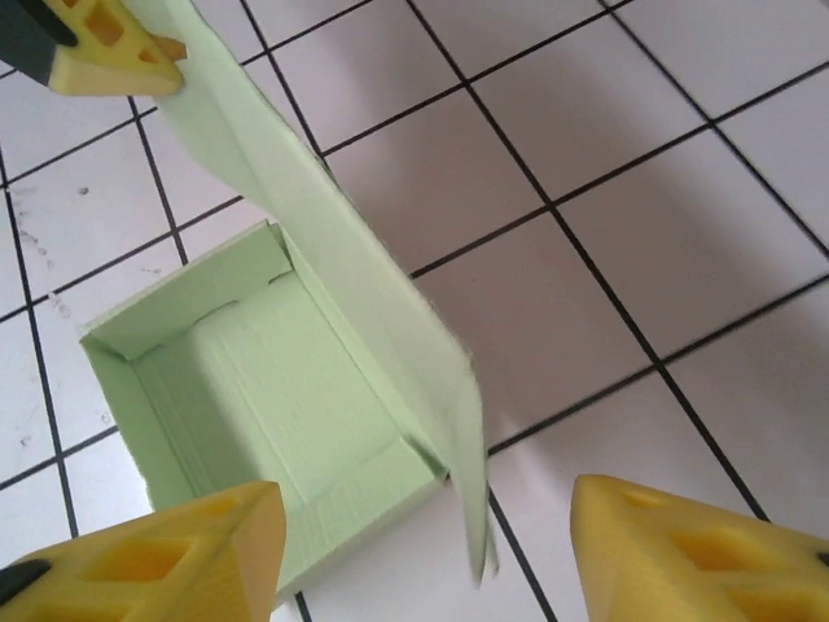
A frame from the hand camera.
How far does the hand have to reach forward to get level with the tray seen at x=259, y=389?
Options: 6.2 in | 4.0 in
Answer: 6.2 in
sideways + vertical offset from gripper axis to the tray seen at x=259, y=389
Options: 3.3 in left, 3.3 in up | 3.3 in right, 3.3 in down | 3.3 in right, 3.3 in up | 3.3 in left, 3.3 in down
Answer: 3.3 in left, 3.3 in down
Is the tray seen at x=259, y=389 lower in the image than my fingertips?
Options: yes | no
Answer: no
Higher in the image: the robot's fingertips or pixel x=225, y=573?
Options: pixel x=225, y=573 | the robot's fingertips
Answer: the robot's fingertips
